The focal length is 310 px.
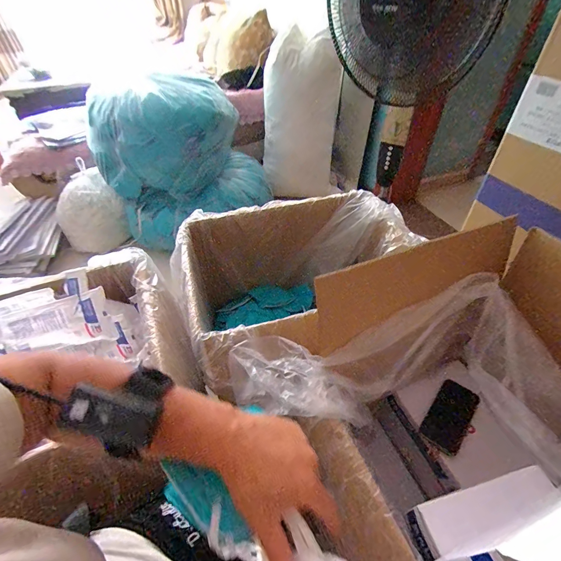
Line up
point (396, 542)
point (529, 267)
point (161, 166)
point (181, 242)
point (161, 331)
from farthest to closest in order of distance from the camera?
1. point (161, 166)
2. point (181, 242)
3. point (161, 331)
4. point (529, 267)
5. point (396, 542)

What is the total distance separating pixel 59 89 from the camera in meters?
2.01

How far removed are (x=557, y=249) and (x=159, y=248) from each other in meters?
1.63

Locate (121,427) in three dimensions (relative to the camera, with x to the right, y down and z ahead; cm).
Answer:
(-12.4, 11.5, 24.4)

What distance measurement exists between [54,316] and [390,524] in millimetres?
718

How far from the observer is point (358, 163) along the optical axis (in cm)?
217.8

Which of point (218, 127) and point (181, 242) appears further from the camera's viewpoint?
point (218, 127)

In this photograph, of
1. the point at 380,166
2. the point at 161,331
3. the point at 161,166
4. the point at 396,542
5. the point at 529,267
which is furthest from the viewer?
the point at 161,166

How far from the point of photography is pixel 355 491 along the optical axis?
0.45m

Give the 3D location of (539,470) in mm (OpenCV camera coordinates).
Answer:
(365, 268, 439)

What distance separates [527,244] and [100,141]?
168.6 cm

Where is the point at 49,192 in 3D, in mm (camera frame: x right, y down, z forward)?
(-1276, -484, 1721)

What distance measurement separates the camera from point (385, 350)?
502 millimetres

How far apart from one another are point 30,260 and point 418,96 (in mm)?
1719

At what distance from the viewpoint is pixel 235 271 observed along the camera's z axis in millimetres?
1044

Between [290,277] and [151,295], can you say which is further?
[290,277]

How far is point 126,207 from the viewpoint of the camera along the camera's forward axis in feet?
5.25

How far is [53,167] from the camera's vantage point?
65.77 inches

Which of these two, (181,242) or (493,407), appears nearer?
(493,407)

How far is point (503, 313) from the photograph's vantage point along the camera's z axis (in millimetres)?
524

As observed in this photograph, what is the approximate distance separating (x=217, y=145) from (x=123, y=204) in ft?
1.87

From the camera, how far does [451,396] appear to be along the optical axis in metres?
0.70

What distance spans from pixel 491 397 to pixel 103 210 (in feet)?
5.85
